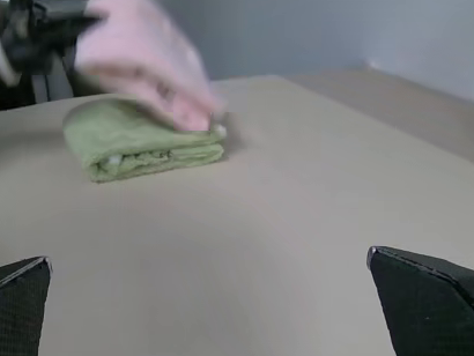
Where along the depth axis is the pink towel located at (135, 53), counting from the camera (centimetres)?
44.2 cm
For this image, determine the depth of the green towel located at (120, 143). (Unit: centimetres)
47.2 cm
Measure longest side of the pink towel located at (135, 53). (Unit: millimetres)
157 mm
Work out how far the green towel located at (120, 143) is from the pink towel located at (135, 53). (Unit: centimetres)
8.9 cm
